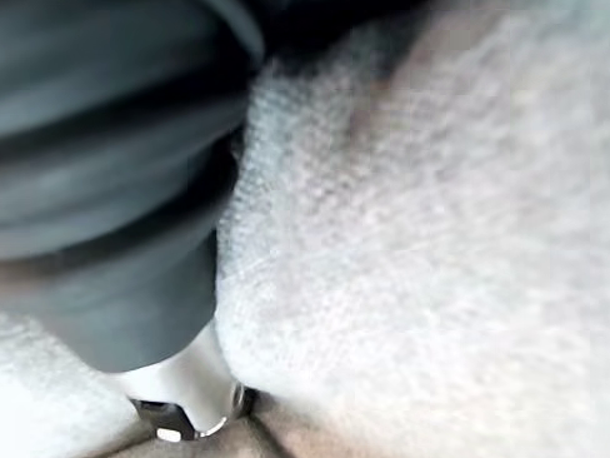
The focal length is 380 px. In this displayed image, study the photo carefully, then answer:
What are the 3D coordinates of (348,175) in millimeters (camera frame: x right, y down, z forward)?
(6, -7, 53)

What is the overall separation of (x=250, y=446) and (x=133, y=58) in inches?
3.12

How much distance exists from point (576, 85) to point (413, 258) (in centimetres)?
2.3

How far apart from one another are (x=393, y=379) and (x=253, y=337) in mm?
25

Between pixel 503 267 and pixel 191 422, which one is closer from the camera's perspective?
pixel 503 267

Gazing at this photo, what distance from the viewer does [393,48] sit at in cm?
4.9

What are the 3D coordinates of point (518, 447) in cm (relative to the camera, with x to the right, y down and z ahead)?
(2.4, 2.5, 4.5)

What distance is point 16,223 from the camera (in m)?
0.041

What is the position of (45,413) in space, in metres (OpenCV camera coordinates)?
(-0.053, 0.038, 0.071)

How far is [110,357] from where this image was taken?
0.060 m

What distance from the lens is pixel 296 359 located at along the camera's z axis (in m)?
0.064

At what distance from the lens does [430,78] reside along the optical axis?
0.044 m

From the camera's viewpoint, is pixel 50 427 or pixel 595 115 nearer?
pixel 595 115

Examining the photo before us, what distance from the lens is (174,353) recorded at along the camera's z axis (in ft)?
0.213

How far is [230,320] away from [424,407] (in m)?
0.035

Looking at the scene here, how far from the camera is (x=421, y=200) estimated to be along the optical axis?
0.153ft

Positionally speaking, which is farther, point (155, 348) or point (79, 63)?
point (155, 348)

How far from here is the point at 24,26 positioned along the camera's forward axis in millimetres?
32

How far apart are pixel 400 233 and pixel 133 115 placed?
0.116 ft

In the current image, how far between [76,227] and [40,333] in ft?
0.122

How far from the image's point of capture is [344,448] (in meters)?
0.069
